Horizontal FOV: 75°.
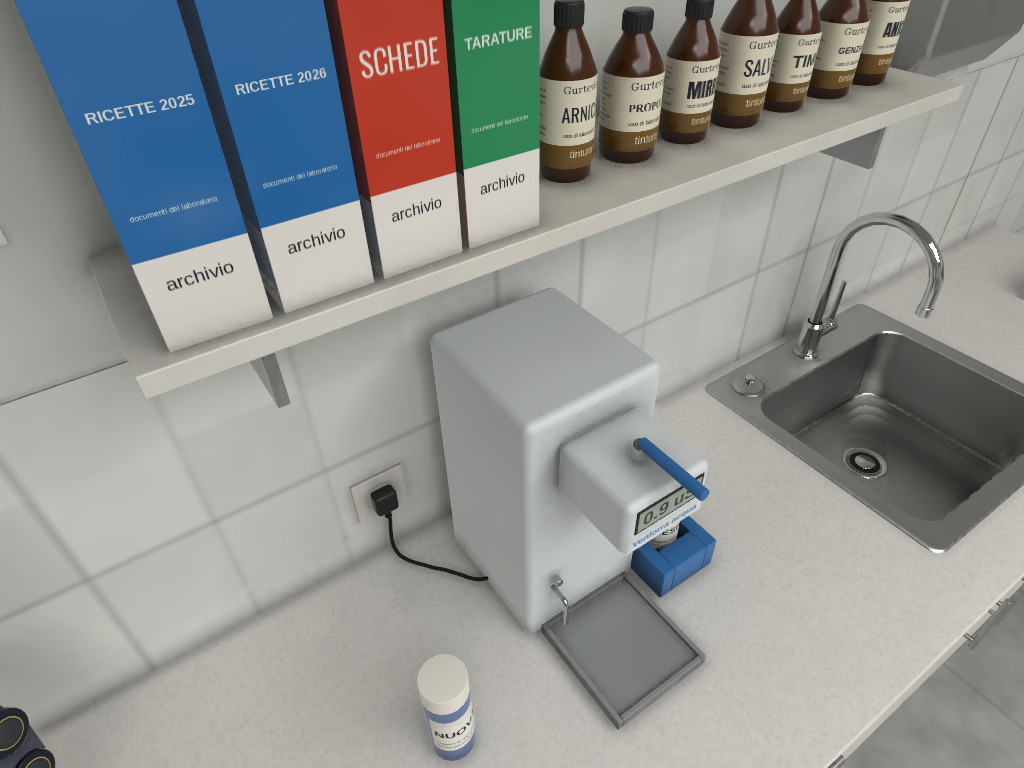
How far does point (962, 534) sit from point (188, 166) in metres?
1.21

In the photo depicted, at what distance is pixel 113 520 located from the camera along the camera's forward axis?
31.10 inches

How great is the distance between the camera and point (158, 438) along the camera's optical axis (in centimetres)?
76.7

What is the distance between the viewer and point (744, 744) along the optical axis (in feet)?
2.83

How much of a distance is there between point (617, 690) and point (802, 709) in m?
0.24

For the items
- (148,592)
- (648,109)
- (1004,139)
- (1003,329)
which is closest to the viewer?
(648,109)

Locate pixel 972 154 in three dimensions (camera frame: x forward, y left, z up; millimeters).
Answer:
(1580, -1080, 538)

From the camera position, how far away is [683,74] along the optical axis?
0.75 meters

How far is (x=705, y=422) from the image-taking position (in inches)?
51.76

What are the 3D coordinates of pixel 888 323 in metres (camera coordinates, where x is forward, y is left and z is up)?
(1.546, -0.864, 0.139)

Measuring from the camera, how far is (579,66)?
25.72 inches

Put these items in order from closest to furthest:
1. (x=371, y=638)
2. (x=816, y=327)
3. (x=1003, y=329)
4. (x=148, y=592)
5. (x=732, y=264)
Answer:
(x=148, y=592) → (x=371, y=638) → (x=732, y=264) → (x=816, y=327) → (x=1003, y=329)

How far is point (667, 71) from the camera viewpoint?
76.5 cm

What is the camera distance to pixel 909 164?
56.37 inches

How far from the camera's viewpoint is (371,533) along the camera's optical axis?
106.8 cm

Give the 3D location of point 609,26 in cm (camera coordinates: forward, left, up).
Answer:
(82.3, -11.9, 43.6)

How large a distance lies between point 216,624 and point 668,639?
0.65 m

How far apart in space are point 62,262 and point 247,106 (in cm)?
30.2

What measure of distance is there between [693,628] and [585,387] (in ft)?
1.50

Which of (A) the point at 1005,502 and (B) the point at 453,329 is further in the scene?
(A) the point at 1005,502

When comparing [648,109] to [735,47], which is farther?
[735,47]

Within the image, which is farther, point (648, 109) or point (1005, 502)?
point (1005, 502)

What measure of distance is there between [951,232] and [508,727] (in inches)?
65.76
